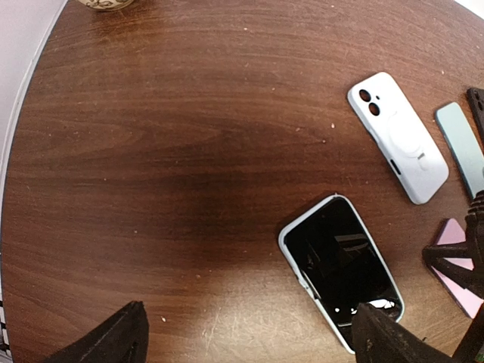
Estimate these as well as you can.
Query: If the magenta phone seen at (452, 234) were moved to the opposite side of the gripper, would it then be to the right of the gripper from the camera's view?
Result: no
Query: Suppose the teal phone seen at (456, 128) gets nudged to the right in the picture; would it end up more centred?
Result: no
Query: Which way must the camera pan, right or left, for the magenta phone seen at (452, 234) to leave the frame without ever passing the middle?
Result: left
